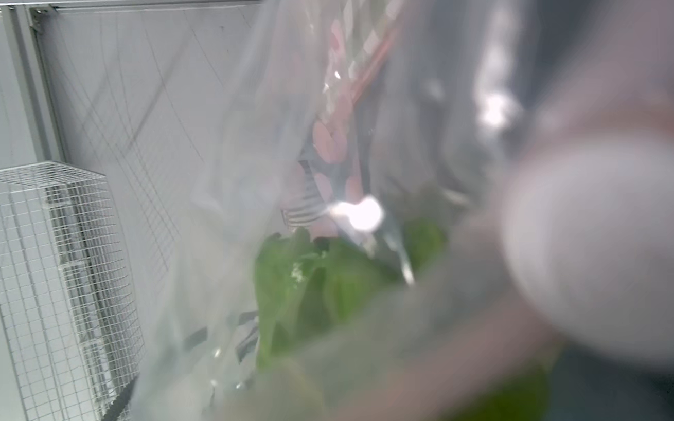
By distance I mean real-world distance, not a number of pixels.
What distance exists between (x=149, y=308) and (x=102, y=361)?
9.6 cm

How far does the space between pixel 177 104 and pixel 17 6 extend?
0.813 feet

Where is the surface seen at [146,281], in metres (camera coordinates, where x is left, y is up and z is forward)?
(0.319, -0.114, 0.614)

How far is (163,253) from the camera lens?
620 millimetres

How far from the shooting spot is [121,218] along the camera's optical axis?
0.608m

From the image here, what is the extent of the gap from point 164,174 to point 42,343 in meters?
0.298

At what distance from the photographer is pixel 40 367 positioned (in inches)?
22.25

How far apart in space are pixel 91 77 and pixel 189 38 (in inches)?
6.61

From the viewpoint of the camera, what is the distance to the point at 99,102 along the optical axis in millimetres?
609

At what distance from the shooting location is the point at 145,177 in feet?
2.029

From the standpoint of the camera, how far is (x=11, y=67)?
0.580m

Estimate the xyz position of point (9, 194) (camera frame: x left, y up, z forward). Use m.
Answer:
(0.495, 0.022, 0.569)

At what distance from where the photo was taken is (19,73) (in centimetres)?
56.9

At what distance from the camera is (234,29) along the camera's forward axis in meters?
0.655

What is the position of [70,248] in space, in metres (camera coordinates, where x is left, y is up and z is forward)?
(0.416, -0.056, 0.581)

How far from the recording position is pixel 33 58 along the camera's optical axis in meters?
0.580

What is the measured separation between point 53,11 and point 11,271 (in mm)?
389
